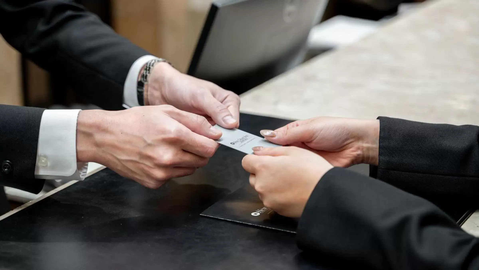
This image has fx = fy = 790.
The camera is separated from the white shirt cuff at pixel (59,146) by 89 centimetres.
